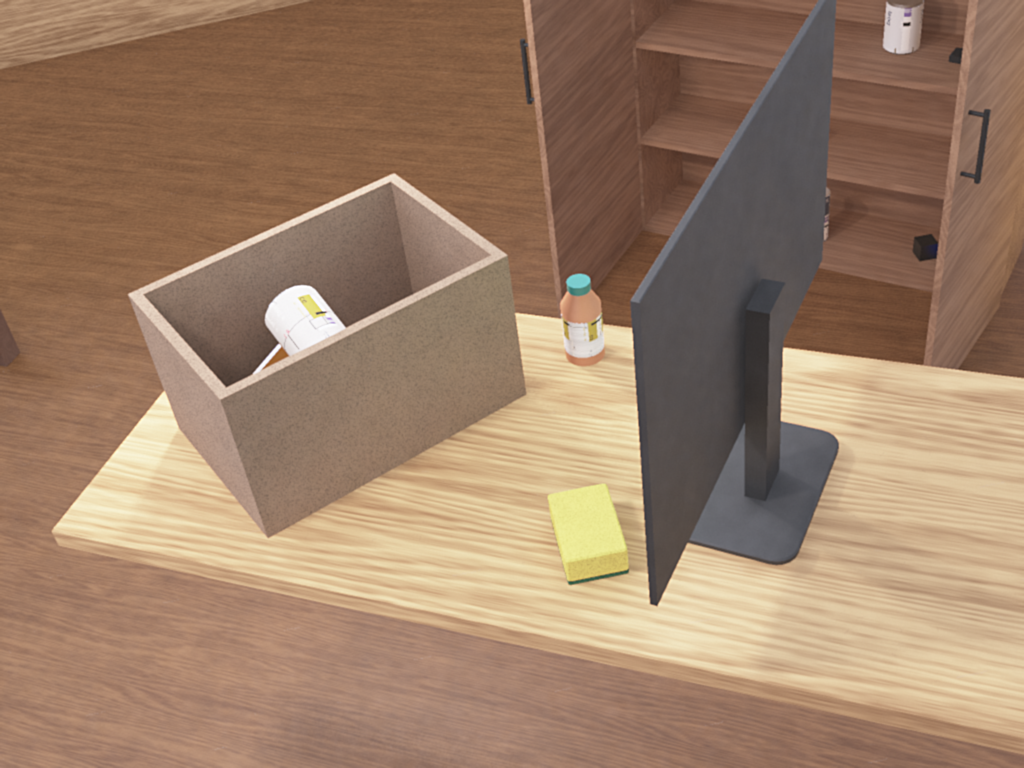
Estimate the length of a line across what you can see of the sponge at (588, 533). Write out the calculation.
True size ≈ 7.1 cm
Opposite edges: (557, 542), (619, 525)
Apparent size = √((619 − 557)² + (542 − 525)²) = 64 px
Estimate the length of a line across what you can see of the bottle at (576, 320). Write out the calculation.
True size ≈ 5.1 cm
Opposite edges: (562, 322), (601, 318)
Apparent size = √((601 − 562)² + (322 − 318)²) = 39 px
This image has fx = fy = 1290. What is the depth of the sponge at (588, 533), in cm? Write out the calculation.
Distance from the camera = focal length × true size ÷ apparent size = 1290 × 7.1 ÷ 64 = 143.1 cm
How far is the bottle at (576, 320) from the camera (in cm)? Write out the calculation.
Distance from the camera = focal length × true size ÷ apparent size = 1290 × 5.1 ÷ 39 = 168.7 cm
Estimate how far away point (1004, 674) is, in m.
1.275
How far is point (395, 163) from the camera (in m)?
3.616
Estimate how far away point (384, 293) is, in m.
1.777
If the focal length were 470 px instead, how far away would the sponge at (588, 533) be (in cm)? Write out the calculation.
Distance from the camera = focal length × true size ÷ apparent size = 470 × 7.1 ÷ 64 = 52.1 cm
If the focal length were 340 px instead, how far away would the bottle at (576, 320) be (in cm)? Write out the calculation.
Distance from the camera = focal length × true size ÷ apparent size = 340 × 5.1 ÷ 39 = 44.5 cm
